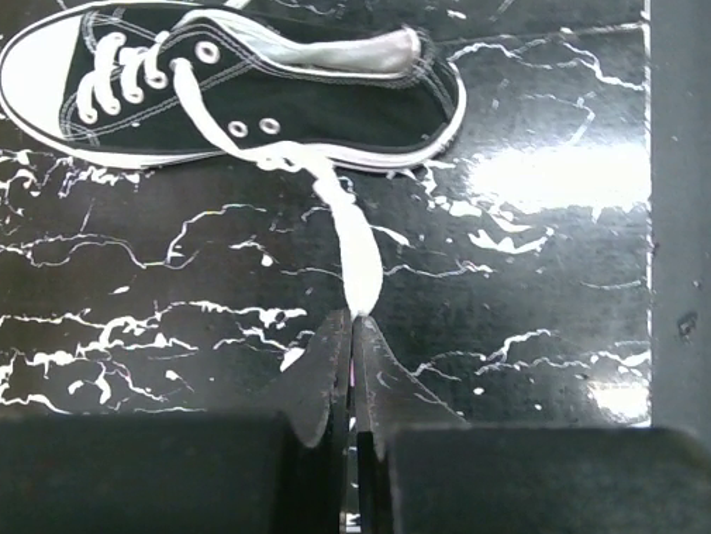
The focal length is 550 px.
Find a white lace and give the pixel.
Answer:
[351,233]

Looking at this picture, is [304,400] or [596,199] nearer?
[304,400]

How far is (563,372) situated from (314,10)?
0.755 ft

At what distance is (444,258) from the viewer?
11.14 inches

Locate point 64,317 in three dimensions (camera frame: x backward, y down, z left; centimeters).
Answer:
(-34.1, 3.1, 18.0)

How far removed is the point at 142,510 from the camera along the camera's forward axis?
0.031 meters

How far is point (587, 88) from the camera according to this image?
0.864 ft

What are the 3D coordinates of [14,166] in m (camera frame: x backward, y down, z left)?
(-0.346, -0.063, 0.215)

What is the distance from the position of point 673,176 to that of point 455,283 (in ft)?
0.380

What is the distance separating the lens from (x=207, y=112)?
0.845 feet

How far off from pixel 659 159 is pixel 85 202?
319mm

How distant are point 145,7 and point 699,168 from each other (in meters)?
0.291

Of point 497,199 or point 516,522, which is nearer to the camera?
point 516,522

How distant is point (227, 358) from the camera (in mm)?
314

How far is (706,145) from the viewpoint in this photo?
0.833 feet

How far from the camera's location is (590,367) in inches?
10.53

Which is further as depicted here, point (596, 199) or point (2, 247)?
point (2, 247)

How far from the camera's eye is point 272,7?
300 millimetres
